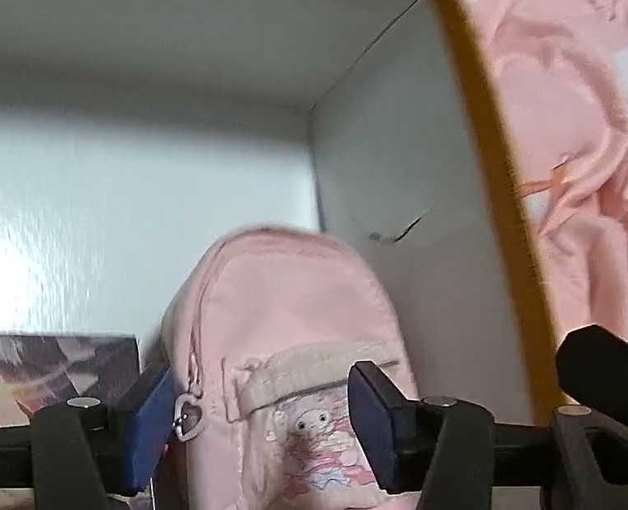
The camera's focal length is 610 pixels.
Question: Which is farther out, the picture card box at (x=55, y=362) or the orange-rimmed box at (x=479, y=142)? Answer in a sentence.
Answer: Of the picture card box at (x=55, y=362) and the orange-rimmed box at (x=479, y=142), the one with the larger depth is the orange-rimmed box.

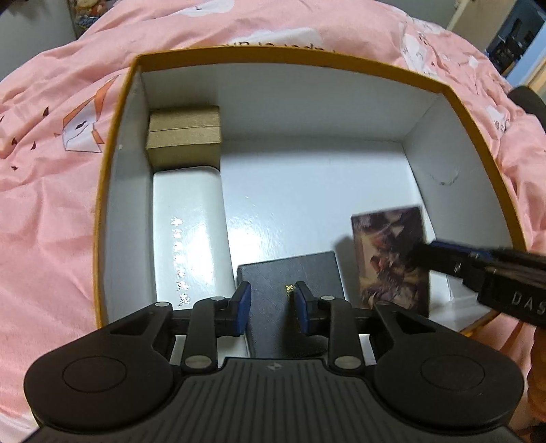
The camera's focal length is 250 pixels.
Question: Which is farther out, the spot at pixel (x=261, y=33) or the big yellow-rimmed box at (x=120, y=112)? Answer in a sentence.
Answer: Of the spot at pixel (x=261, y=33) and the big yellow-rimmed box at (x=120, y=112), the one with the larger depth is the spot at pixel (x=261, y=33).

